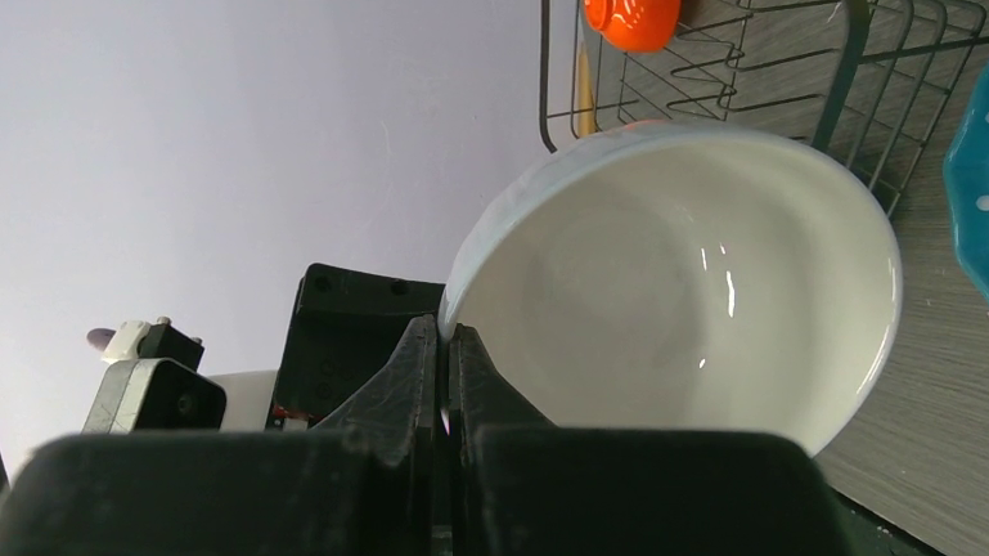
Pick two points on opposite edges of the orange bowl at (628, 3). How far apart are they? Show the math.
Real span ~ 8.8 cm
Opposite edges: (584, 3), (679, 3)
Span in the image = 679 - 584 = 95 px
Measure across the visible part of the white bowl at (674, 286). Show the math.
Real span ~ 11.1 cm
Opposite edges: (458, 254), (899, 304)
Span in the image = sqrt((899 - 458)**2 + (304 - 254)**2) = 444 px
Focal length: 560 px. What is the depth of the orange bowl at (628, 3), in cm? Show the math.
Depth = focal length * real span / span in the image = 560 * 8.8 / 95 = 51.9 cm
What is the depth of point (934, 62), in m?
0.31
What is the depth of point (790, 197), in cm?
13.8
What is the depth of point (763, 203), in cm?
14.4
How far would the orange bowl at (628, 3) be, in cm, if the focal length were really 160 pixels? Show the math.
Depth = focal length * real span / span in the image = 160 * 8.8 / 95 = 14.8 cm
